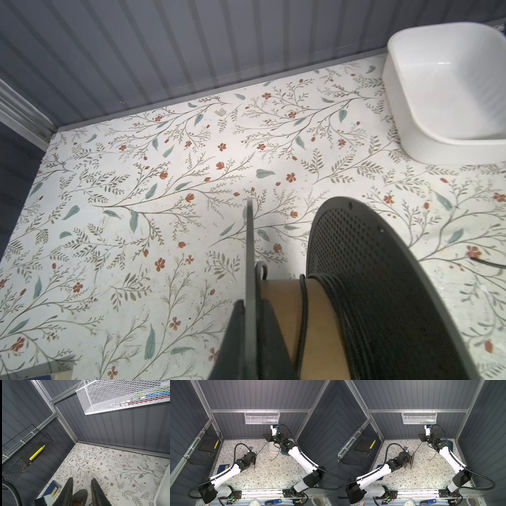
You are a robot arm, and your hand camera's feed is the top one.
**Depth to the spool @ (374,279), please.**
approx. 10.5 centimetres

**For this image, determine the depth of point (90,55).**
approx. 41.8 centimetres

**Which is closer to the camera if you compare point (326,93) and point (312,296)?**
point (312,296)

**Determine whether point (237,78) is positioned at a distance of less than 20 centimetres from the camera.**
no

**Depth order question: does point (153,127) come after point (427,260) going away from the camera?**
yes

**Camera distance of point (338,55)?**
approx. 49.5 centimetres

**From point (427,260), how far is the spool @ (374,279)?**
approx. 22.9 centimetres

